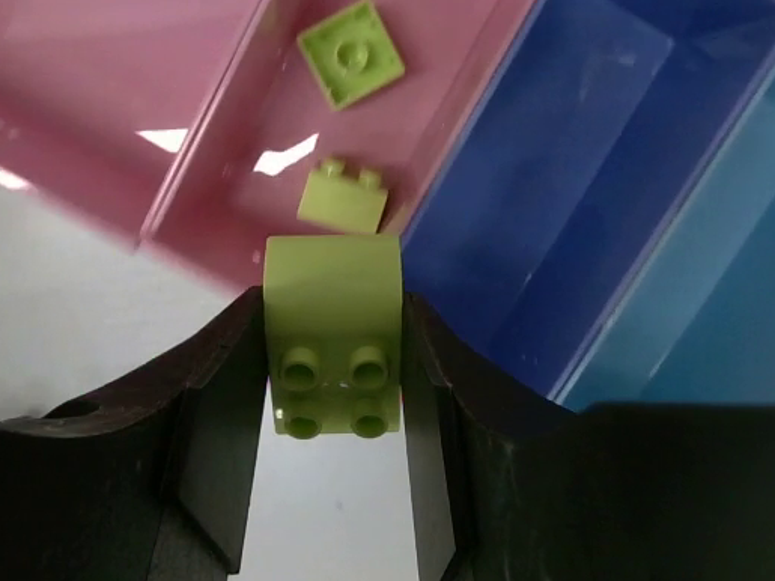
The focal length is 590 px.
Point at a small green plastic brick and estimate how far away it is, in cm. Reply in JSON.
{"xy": [352, 57], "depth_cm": 22.9}
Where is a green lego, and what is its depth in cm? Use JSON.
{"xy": [346, 205], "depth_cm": 22.4}
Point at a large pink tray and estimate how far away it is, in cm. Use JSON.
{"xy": [54, 29], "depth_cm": 24.7}
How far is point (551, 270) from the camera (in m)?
0.25
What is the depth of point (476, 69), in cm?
20.5
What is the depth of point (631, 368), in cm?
27.2
